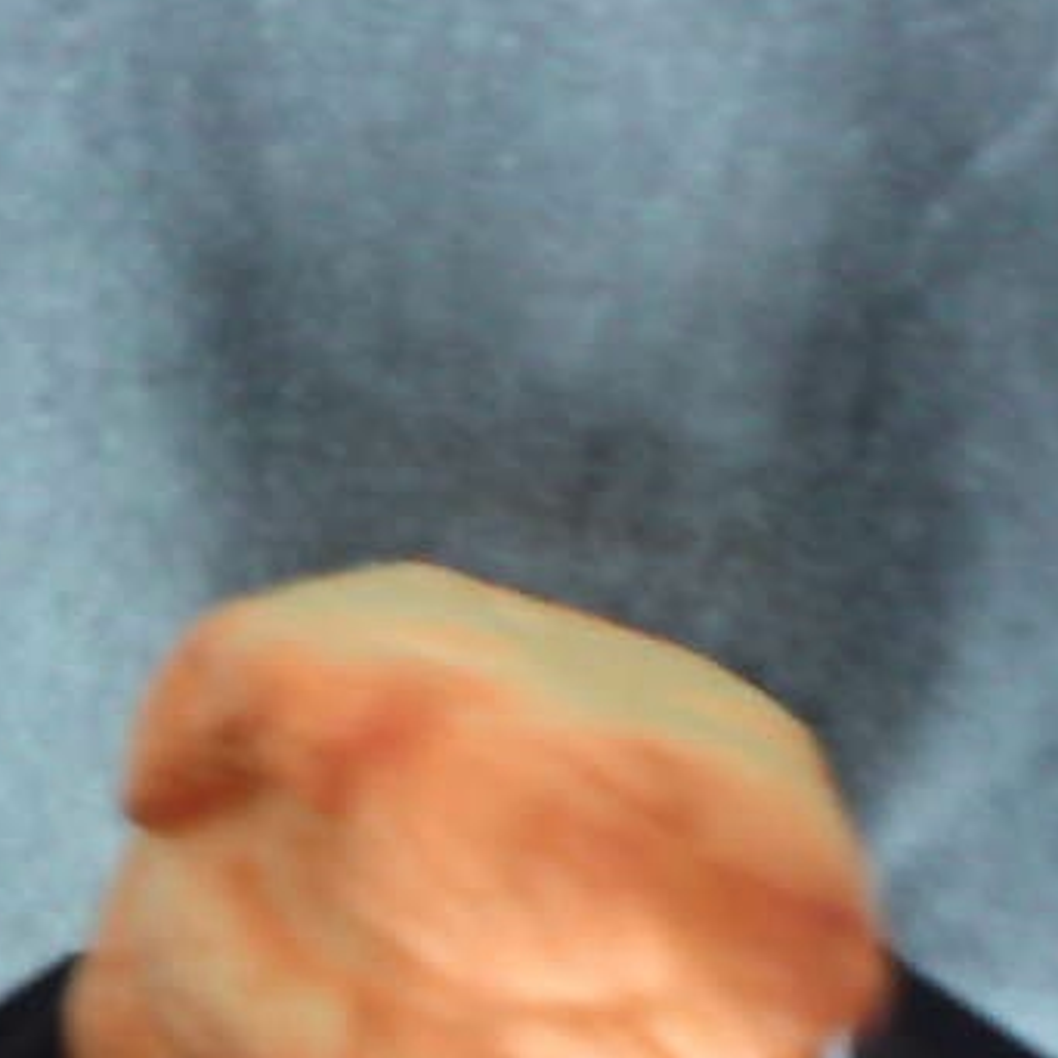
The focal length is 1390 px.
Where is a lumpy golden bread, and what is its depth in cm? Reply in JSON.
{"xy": [484, 951], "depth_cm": 8.6}
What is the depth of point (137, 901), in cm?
9.4
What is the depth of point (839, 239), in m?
0.113
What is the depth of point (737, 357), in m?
0.117
